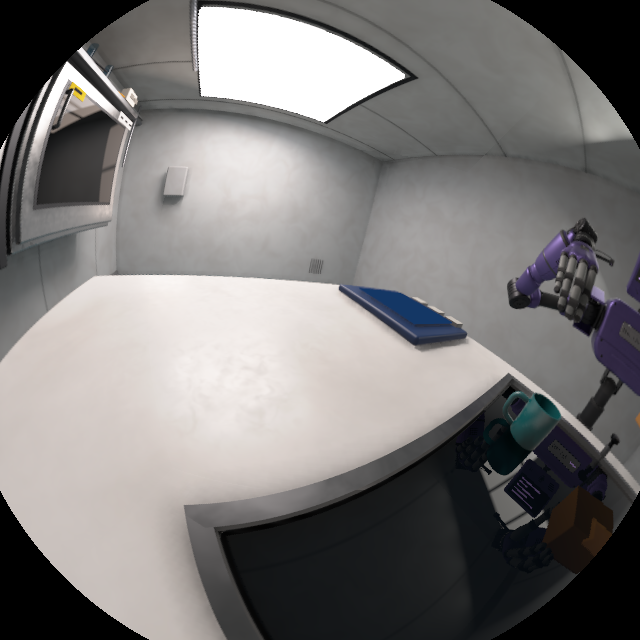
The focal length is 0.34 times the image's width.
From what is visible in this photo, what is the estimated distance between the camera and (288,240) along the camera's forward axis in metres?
3.859

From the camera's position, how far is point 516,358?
1.857m

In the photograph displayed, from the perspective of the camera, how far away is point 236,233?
3.395 metres

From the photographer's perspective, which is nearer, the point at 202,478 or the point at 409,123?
the point at 202,478

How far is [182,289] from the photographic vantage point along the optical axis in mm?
511

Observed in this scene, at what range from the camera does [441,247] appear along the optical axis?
2.852m

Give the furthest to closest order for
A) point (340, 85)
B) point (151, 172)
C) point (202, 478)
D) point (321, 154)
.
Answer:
point (321, 154)
point (151, 172)
point (340, 85)
point (202, 478)

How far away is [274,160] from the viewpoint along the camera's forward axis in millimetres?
3027

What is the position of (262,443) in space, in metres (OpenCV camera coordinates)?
(-0.060, 0.130, 0.199)

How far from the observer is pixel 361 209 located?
4.148 m

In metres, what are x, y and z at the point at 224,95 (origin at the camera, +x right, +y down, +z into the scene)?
(-1.327, -3.120, 1.660)

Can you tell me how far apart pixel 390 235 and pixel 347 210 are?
3.354 ft

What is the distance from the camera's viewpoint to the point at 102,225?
136.2 cm

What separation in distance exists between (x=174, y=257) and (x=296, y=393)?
153.91 inches

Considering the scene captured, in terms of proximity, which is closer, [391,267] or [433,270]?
[433,270]

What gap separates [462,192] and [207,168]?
3.998 metres

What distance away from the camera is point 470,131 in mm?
1520

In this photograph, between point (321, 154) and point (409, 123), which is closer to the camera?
point (409, 123)

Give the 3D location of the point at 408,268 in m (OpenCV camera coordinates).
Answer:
(1.519, -0.884, 3.475)

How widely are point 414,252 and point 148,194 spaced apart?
4590mm

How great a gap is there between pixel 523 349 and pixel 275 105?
4.641 m

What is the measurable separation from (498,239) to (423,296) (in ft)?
4.959

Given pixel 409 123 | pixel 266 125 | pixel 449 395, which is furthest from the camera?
pixel 266 125
